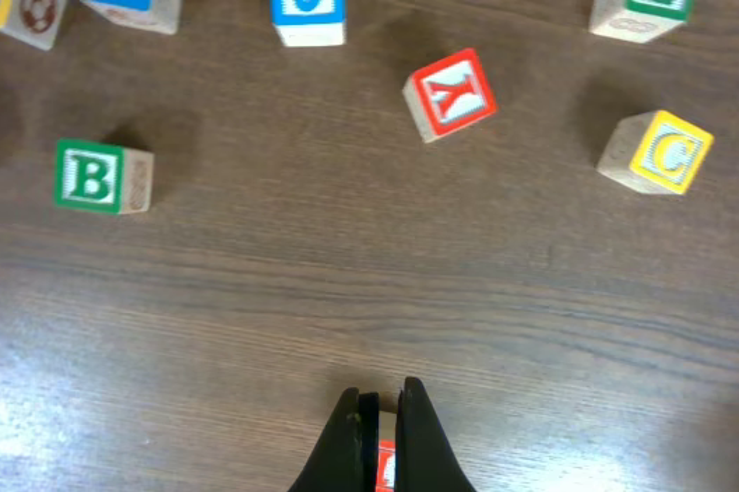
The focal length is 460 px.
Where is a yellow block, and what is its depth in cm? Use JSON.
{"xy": [675, 144], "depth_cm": 20.6}
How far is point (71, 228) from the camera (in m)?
0.234
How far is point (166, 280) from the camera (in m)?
0.240
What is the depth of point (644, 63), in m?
0.230
